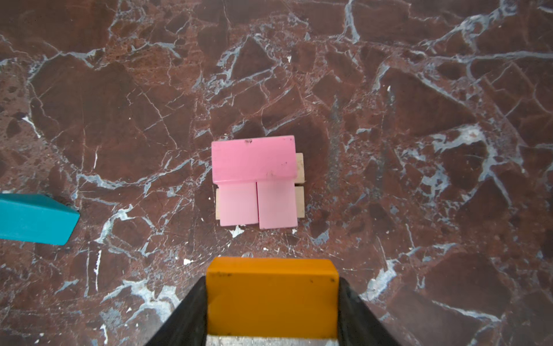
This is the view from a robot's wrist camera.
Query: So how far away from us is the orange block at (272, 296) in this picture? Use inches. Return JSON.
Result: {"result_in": 3.4}
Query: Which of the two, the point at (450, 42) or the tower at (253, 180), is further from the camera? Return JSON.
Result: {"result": "point at (450, 42)"}
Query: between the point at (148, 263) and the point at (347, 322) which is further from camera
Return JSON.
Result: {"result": "point at (148, 263)"}
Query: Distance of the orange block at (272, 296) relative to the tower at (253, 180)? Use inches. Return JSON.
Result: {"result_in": 2.8}
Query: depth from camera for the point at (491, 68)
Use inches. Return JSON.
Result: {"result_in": 7.7}
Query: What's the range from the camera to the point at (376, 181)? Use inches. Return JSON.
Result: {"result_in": 7.2}
